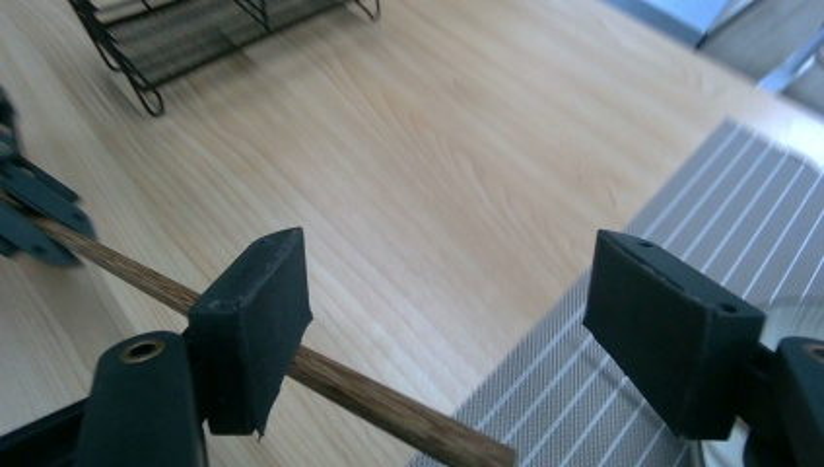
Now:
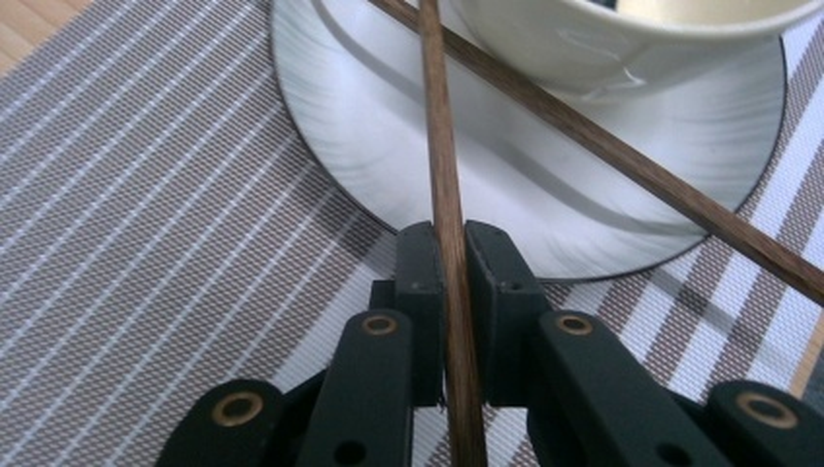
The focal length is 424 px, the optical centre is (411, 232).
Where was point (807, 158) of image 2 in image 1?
out of view
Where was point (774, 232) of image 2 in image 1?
out of view
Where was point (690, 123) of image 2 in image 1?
out of view
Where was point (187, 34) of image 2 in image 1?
[568, 411]
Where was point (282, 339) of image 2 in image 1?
out of view
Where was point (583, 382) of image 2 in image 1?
on the gripper
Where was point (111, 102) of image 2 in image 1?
out of view
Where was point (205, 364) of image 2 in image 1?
out of view
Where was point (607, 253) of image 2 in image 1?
out of view
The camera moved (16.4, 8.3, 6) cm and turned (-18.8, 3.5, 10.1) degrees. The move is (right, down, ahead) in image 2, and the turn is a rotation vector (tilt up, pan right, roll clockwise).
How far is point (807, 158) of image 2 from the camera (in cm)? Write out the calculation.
In image 1: out of view, so can't triangulate
Depth by eye ≈ 17.5 cm
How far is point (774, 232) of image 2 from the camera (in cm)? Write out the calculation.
In image 1: out of view, so can't triangulate
Depth by eye ≈ 16.5 cm
